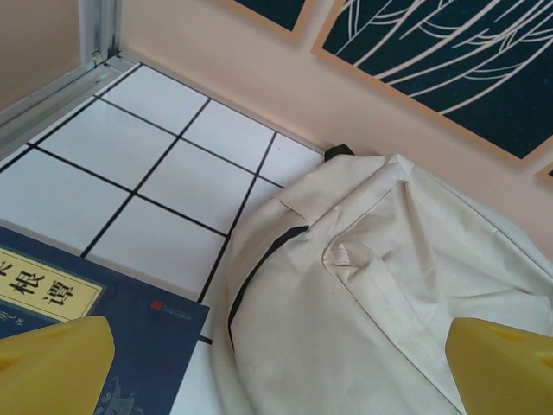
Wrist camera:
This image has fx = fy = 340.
To guide a person at the camera from the dark zipper teeth @ (x=292, y=233) to the navy book @ (x=50, y=285), do I say go right or left?
=> left
Is it wrong to say the dark zipper teeth @ (x=292, y=233) isn't to the right of the navy book @ (x=50, y=285)?
=> yes
